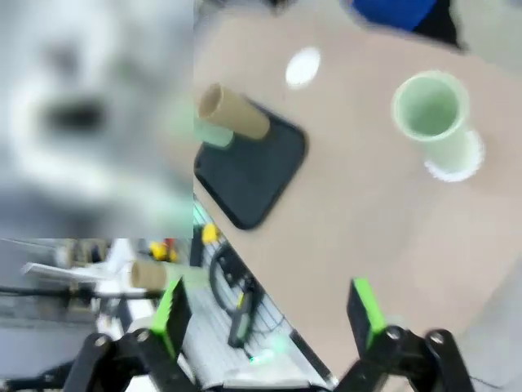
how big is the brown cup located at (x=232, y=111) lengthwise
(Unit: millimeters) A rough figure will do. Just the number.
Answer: 170
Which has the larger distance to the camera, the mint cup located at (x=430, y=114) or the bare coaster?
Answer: bare coaster
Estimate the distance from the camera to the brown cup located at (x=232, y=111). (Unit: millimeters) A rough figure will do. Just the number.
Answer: 578
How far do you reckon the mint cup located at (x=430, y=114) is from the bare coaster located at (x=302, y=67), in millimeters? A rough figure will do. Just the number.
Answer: 379
